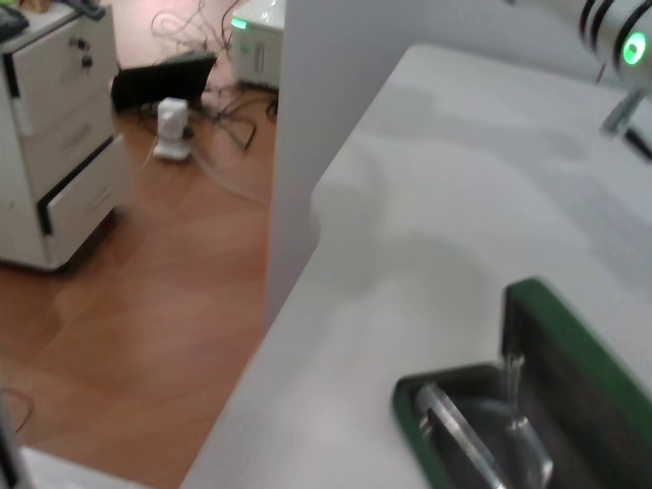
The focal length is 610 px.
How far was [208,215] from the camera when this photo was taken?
1632 mm

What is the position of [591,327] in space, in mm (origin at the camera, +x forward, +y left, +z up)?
(403, -167, -52)

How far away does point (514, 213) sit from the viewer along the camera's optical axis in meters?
0.496

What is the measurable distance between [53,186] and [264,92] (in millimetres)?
1061

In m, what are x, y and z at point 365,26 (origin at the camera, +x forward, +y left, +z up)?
(0.764, -0.040, 0.271)

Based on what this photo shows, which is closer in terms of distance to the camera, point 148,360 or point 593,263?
point 593,263

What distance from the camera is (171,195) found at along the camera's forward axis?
167.3 centimetres

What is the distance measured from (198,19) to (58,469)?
1908 mm

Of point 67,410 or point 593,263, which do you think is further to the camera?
point 67,410

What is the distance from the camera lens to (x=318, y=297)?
383 millimetres

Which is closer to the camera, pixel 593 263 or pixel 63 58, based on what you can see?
pixel 593 263

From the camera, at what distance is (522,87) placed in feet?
2.289

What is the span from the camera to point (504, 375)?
13.29 inches

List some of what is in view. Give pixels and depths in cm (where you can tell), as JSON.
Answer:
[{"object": "cabinet", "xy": [55, 123], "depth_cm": 124.6}, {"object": "clear glasses", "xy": [478, 433]}]

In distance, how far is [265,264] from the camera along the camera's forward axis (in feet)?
4.956

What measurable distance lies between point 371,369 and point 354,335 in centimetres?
2.6

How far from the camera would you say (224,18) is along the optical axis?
247.2 cm

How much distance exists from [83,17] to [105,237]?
499 mm
